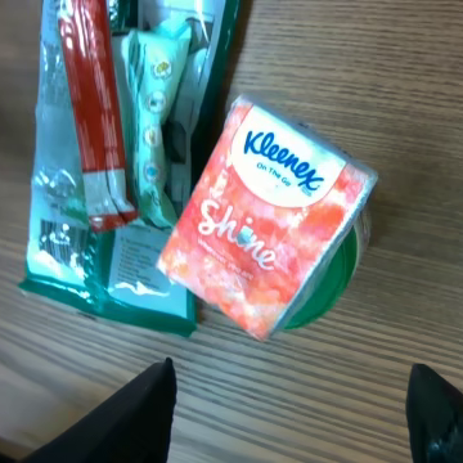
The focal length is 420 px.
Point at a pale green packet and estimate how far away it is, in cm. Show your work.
Location: (156, 50)
Opposite edges: (142, 218), (157, 27)
Size in the image = √((157 − 142)² + (218 − 27)²) = 192 px
Real size ≈ 11.0 cm
Distance from the camera = focal length × real size / size in the image = 420 × 11.0 / 192 = 24.1 cm
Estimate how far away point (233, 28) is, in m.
0.238
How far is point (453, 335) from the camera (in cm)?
24.3
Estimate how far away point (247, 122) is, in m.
0.138
